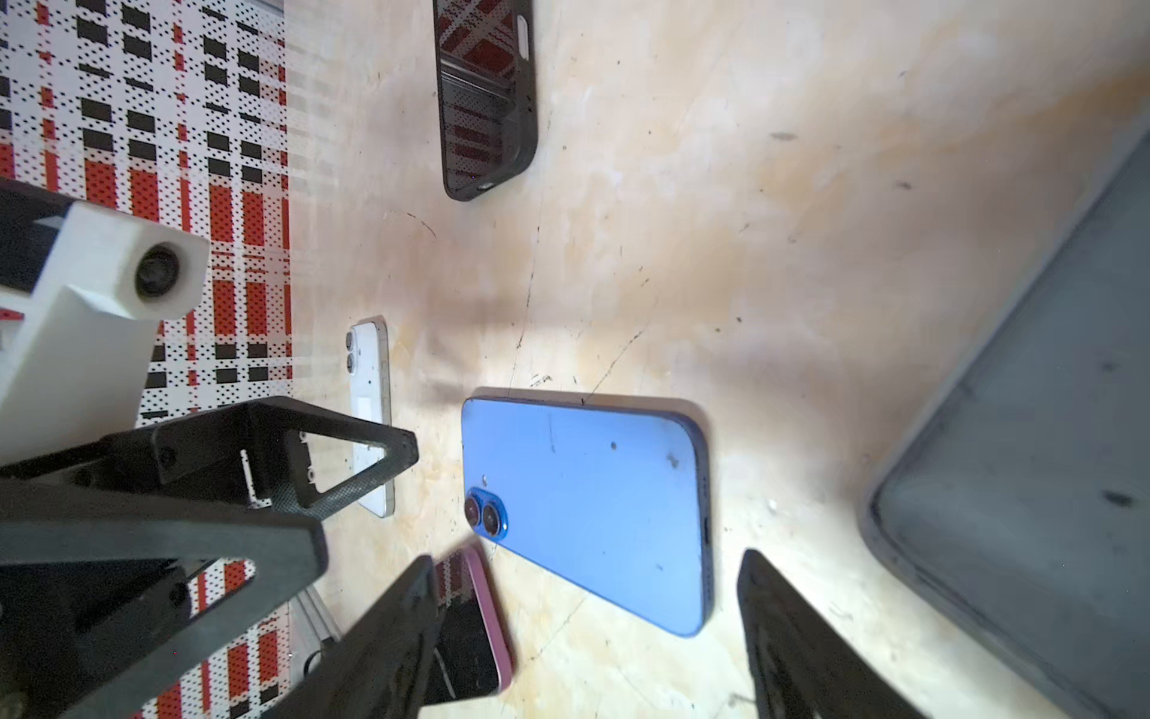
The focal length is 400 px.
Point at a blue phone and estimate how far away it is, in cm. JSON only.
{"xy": [584, 483], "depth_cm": 16.6}
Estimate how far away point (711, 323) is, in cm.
13.2
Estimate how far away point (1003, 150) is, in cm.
8.6
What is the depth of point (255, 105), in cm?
55.1
